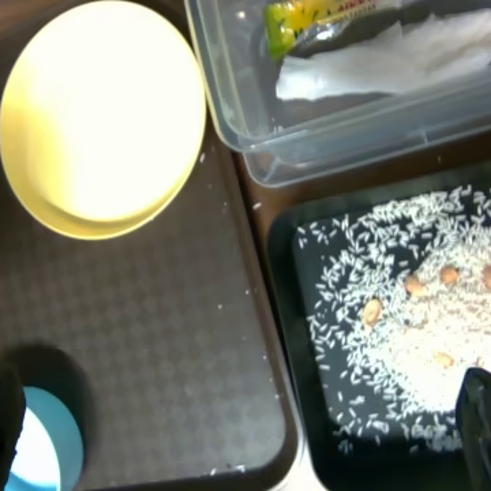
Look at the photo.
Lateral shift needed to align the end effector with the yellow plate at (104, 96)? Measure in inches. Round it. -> About 4 inches to the left.
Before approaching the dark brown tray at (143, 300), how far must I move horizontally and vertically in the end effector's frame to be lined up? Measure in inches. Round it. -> Shift 3 inches to the left and 5 inches down.
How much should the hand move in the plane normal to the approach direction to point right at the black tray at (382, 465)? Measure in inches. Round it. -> The alignment correction needed for the black tray at (382, 465) in the tool frame is 4 inches to the right and 7 inches down.
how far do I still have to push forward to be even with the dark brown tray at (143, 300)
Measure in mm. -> Approximately 227 millimetres.
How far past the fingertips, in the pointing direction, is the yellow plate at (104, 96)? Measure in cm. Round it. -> About 31 centimetres, forward only.
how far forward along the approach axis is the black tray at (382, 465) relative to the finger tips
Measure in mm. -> 137 millimetres in the pointing direction.
